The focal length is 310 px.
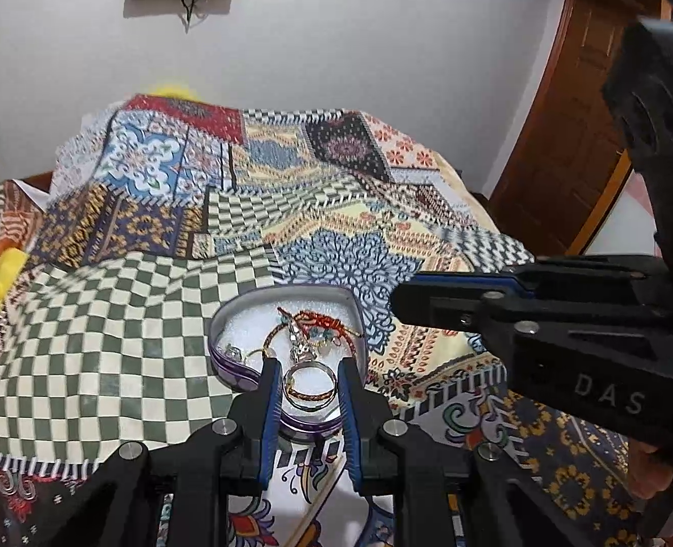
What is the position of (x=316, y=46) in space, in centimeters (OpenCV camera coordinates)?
(-6.4, -96.5, 106.6)

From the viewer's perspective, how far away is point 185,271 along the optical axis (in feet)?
0.826

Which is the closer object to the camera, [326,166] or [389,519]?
[389,519]

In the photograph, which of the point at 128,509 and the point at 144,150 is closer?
the point at 128,509

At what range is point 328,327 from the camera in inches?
7.91

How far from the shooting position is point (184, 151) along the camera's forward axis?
0.393 metres

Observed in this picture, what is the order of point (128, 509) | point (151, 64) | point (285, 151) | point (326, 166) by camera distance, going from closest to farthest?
point (128, 509) < point (326, 166) < point (285, 151) < point (151, 64)

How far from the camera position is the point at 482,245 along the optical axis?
0.341 meters

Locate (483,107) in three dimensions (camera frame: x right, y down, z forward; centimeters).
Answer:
(92.7, -103.3, 159.2)

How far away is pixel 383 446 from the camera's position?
0.074 m

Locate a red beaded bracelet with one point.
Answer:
[326, 324]

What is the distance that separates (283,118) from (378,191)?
0.391 metres

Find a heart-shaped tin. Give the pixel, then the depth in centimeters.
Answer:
(235, 313), 19.3 centimeters

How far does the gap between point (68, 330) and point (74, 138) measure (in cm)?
37.2

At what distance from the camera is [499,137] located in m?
1.812

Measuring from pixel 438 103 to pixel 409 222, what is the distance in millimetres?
1537

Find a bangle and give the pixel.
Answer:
(310, 393)

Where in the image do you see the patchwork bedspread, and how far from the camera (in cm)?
(118, 348), 16.4 cm

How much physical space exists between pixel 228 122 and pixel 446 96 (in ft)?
4.589

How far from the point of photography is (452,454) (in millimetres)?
70

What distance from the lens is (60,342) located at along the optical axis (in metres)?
0.146
